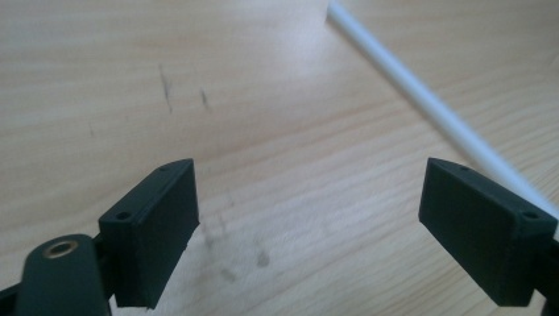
Depth estimate for the rod at (x=423, y=99), please. Use mm.
200 mm
Depth estimate for the spot at (x=160, y=236), please. Use mm.
72 mm
Going by depth from the camera, is the spot at (x=314, y=286) the nearer one relative to the spot at (x=88, y=104)? (yes/no)
yes
Distance from camera: which is greater, the spot at (x=411, y=100) or the spot at (x=199, y=152)?
the spot at (x=411, y=100)
Distance of the spot at (x=410, y=167) from the lens (mm)?
171 mm
I want to know how far the rod at (x=423, y=99) is from the spot at (x=417, y=199). Use mm.
80 mm
